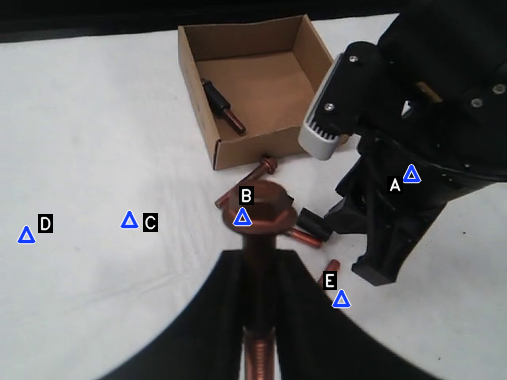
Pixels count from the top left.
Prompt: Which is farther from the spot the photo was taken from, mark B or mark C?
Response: Probably mark C.

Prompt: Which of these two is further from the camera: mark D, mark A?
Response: It would be mark D.

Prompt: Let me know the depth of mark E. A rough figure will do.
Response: The camera is 0.34 m from mark E.

